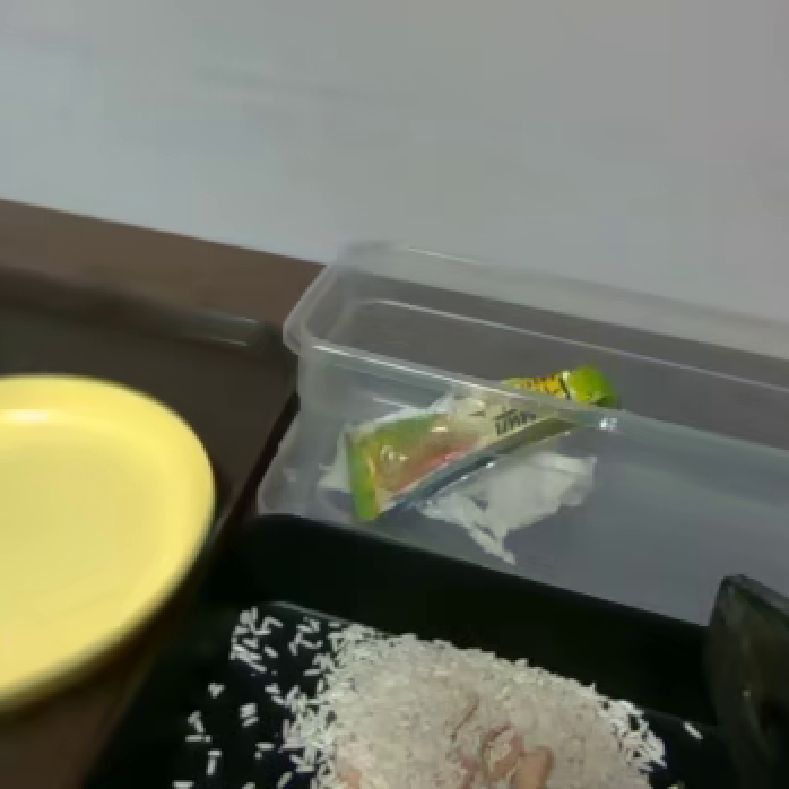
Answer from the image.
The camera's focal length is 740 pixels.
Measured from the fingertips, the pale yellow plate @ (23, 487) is 287 mm away.
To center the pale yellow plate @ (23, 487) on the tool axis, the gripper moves 145 mm to the left and 117 mm down.
